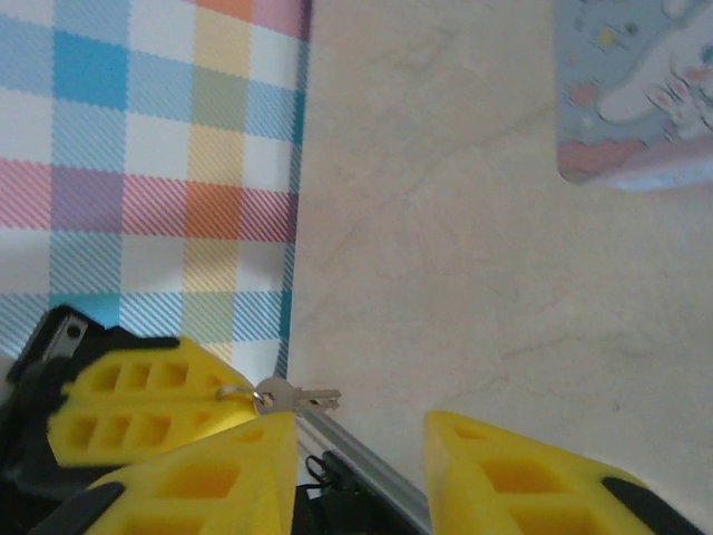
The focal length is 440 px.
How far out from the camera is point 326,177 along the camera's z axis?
2.076 feet

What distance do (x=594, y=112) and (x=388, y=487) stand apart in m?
0.432

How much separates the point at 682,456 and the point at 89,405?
317 mm

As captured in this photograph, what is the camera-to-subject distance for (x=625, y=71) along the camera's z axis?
0.222 metres

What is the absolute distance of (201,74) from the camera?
0.671 meters

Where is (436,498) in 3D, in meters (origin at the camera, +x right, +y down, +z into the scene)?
(0.016, 0.043, 0.082)

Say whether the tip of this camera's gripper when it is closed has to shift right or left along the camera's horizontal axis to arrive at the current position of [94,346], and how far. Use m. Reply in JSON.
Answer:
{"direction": "left", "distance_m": 0.095}

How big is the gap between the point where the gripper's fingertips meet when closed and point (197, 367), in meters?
0.076

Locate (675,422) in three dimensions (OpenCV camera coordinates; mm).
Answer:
(198, 94, 265)

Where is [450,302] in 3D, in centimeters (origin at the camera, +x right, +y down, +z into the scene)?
(9.6, 3.2, 42.4)

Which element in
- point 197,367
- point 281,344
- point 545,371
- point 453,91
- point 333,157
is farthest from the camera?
point 281,344

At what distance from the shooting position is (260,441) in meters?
0.076

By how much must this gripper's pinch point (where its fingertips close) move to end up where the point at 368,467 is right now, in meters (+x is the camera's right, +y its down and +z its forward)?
(0.019, 0.207, 0.439)

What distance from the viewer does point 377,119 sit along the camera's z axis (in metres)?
0.533

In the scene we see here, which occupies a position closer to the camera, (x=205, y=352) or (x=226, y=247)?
(x=205, y=352)

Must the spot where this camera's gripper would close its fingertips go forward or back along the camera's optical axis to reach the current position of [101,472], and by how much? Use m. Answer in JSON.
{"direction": "forward", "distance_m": 0.034}

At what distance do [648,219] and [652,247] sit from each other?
19 mm

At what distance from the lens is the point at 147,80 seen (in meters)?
0.634

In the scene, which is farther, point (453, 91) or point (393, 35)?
point (393, 35)

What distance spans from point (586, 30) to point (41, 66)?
640mm

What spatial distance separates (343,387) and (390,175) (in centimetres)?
28.3

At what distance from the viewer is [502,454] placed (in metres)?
0.071

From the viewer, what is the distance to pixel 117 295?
0.643 meters

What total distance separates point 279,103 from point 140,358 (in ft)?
2.203

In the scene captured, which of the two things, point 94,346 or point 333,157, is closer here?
point 94,346

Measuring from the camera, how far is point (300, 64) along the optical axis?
75.6cm

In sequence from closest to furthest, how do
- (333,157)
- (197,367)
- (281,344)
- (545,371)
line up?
1. (197,367)
2. (545,371)
3. (333,157)
4. (281,344)
